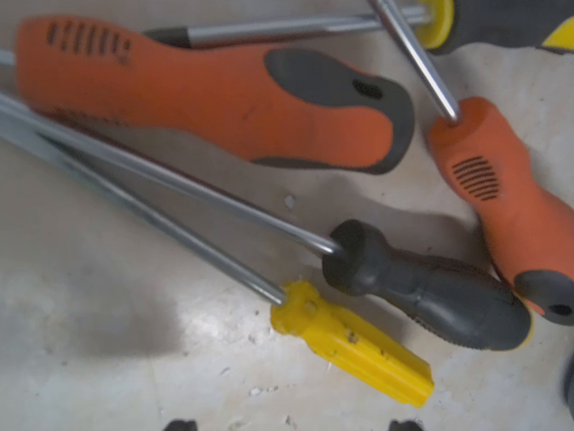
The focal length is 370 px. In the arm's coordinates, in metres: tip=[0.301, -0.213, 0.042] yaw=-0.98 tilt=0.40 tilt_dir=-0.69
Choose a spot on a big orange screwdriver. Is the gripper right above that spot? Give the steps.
Big orange screwdriver: at (538, 238)
Where the gripper would land: (246, 353)
Gap right in the picture ≈ 0.087 m
Gap up in the picture ≈ 0.035 m
Picture right, in the arm's axes = (cos(yaw), sin(yaw)) = (cos(-0.98), sin(-0.98)) = (0.557, -0.830)
Picture up, in the arm's axes = (-sin(yaw), cos(yaw)) = (0.830, 0.557)
Move = gap right × picture right + gap up × picture up = 0.087 × (0.557, -0.830) + 0.035 × (0.830, 0.557) = (0.078, -0.053) m
Goal = tip + move = (0.301, -0.213) + (0.078, -0.053) = (0.379, -0.266) m
Length of the move = √(0.078² + (-0.053)²) = 0.094 m
Lined up (within 0.02 m)? 0.094 ≥ 0.02, so no
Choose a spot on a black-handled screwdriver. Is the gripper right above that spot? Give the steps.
Black-handled screwdriver: at (464, 306)
Where the gripper would land: (246, 353)
Gap right in the picture ≈ 0.064 m
Gap up in the picture ≈ 0.016 m
Picture right, in the arm's axes = (cos(yaw), sin(yaw)) = (cos(-0.98), sin(-0.98)) = (0.557, -0.830)
Picture up, in the arm's axes = (-sin(yaw), cos(yaw)) = (0.830, 0.557)
Move = gap right × picture right + gap up × picture up = 0.064 × (0.557, -0.830) + 0.016 × (0.830, 0.557) = (0.049, -0.044) m
Goal = tip + move = (0.301, -0.213) + (0.049, -0.044) = (0.350, -0.257) m
Length of the move = √(0.049² + (-0.044)²) = 0.066 m
Lined up (within 0.02 m)? 0.066 ≥ 0.02, so no
